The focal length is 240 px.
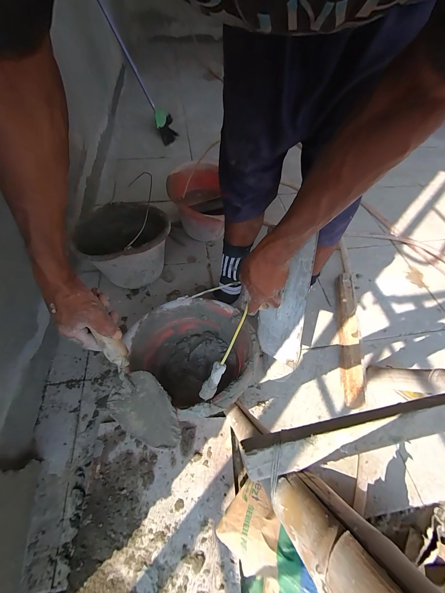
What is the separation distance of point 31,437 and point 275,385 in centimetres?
62.9

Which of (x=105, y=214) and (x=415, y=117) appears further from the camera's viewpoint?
(x=105, y=214)

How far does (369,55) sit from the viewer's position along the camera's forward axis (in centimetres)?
32.9

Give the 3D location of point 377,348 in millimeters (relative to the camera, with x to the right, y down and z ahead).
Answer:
(479, 160, 740)

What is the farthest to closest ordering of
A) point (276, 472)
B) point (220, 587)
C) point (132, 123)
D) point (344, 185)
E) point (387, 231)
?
1. point (132, 123)
2. point (387, 231)
3. point (220, 587)
4. point (344, 185)
5. point (276, 472)

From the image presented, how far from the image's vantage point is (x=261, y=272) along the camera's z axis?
1.230 ft

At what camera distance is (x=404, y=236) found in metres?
1.00

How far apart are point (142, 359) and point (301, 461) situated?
441 millimetres

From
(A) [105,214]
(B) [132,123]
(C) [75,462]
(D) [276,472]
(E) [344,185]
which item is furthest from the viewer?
(B) [132,123]

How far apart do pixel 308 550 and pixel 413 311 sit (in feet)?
2.99

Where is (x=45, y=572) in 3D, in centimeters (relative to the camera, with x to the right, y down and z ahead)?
(-34.8, 54.1, 46.9)

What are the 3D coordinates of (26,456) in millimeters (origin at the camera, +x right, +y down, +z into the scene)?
(-456, 372, 556)

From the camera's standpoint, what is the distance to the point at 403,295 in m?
0.87

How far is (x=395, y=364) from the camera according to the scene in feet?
2.43

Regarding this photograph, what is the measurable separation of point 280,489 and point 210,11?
0.43m

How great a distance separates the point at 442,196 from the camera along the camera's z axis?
1.19 meters

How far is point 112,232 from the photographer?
2.603 feet

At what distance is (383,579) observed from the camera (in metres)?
0.11

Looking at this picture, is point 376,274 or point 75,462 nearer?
point 75,462

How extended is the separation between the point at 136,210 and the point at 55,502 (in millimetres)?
793

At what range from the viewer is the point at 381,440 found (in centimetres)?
22.7

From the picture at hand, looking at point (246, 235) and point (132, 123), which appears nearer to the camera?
point (246, 235)

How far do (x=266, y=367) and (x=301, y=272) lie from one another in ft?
1.10
